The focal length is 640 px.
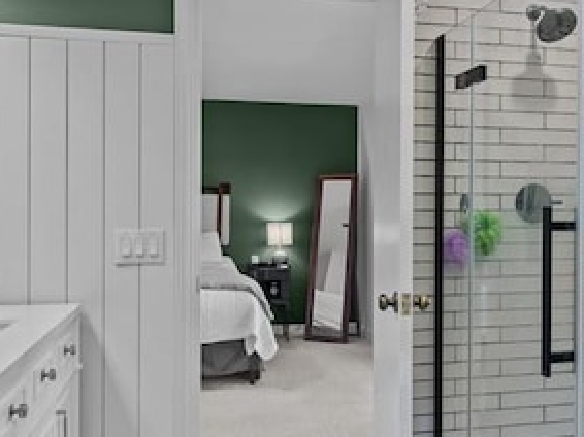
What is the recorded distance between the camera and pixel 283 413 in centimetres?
402

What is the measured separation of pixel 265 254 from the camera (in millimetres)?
7218

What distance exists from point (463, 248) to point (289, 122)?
489 cm

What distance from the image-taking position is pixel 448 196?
264cm

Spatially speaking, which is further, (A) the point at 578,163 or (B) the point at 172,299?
(B) the point at 172,299

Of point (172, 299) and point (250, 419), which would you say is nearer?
point (172, 299)

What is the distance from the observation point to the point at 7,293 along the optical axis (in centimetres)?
237

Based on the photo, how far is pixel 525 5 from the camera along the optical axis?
7.78ft

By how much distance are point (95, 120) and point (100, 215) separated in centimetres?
36

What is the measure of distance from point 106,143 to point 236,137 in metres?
4.79

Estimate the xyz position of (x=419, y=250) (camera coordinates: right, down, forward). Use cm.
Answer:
(55, 14, 268)

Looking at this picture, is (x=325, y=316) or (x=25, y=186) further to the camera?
(x=325, y=316)

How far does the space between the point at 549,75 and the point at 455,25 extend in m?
0.61

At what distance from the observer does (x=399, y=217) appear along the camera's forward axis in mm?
1875

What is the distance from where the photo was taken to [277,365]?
5.35 meters

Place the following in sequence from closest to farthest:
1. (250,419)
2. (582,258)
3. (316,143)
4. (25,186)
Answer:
(582,258), (25,186), (250,419), (316,143)

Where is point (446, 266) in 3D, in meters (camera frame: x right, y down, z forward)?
(0.66, 0.21, 2.65)

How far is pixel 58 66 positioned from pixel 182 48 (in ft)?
1.50

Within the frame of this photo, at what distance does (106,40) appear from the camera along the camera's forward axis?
2.43 m

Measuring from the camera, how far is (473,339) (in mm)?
2537

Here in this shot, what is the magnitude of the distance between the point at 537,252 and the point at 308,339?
180 inches

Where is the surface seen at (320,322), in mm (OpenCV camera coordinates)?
(314, 1105, 6687)

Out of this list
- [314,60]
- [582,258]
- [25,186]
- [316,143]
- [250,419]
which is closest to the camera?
[582,258]
